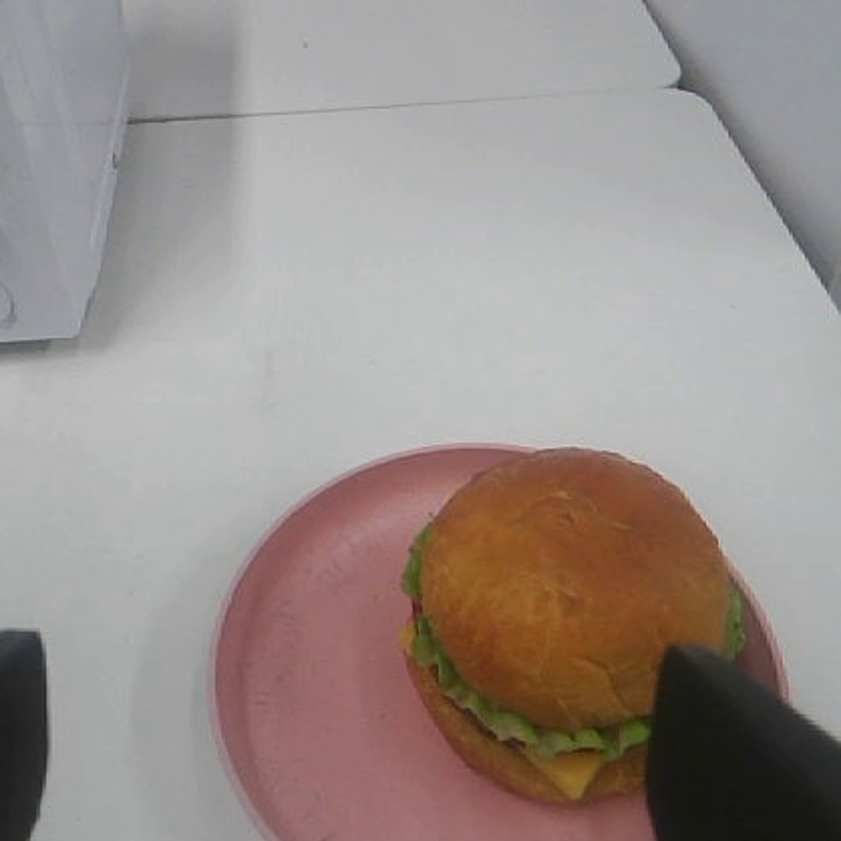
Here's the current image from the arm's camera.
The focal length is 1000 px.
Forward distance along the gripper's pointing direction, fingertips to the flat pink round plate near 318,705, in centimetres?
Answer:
About 22.8 cm
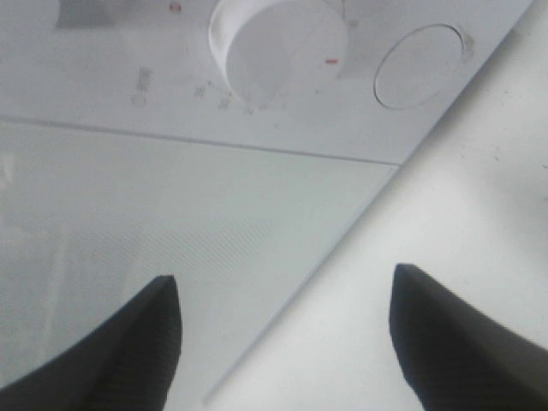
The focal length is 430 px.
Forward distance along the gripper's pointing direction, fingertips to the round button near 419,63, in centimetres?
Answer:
About 5.2 cm
